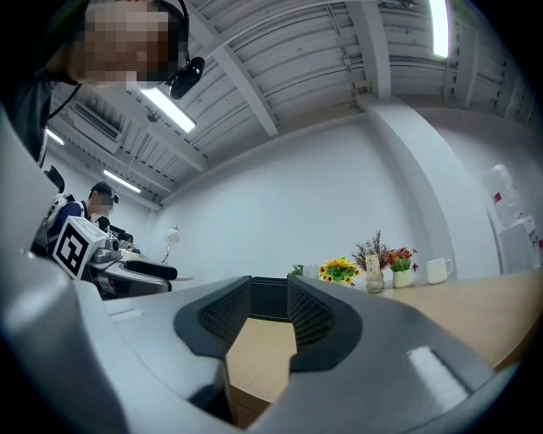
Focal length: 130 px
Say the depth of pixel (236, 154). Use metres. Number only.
2.09
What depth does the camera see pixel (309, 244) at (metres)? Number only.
1.11
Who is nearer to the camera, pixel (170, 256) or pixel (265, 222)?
pixel (265, 222)
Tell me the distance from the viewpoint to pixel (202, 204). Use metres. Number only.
2.24
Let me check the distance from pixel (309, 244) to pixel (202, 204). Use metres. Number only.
2.06
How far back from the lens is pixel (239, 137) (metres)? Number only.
2.12
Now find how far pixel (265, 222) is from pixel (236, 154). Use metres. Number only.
1.45
